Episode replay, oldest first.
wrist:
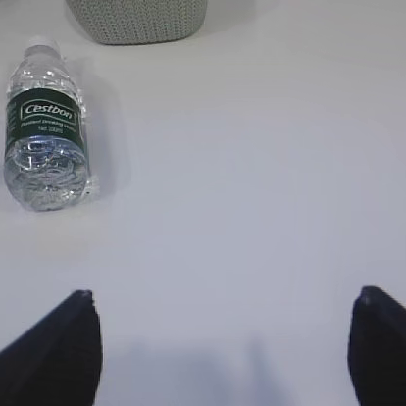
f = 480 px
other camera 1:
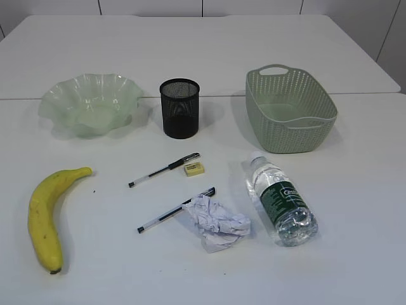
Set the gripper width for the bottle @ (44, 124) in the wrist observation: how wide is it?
about 63 mm
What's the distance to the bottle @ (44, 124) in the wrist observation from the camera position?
about 368 mm
